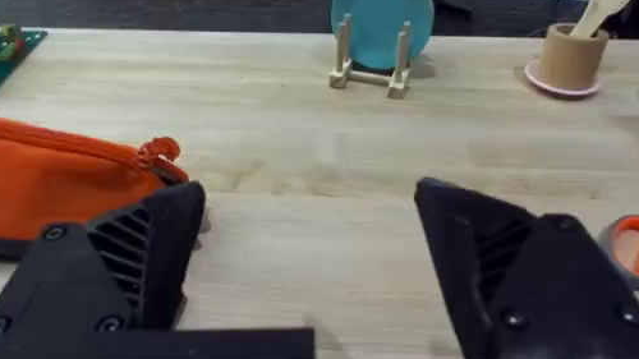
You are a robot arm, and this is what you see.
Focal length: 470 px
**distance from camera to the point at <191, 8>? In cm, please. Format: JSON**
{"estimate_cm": 280.7}

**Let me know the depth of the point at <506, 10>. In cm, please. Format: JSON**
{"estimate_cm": 273.5}

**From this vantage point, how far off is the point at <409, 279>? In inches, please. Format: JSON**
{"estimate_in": 13.5}

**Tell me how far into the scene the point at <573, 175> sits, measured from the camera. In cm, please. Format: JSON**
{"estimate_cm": 42.5}

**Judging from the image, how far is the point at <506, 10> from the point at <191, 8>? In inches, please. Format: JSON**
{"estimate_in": 74.5}

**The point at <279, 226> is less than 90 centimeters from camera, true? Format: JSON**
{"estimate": true}

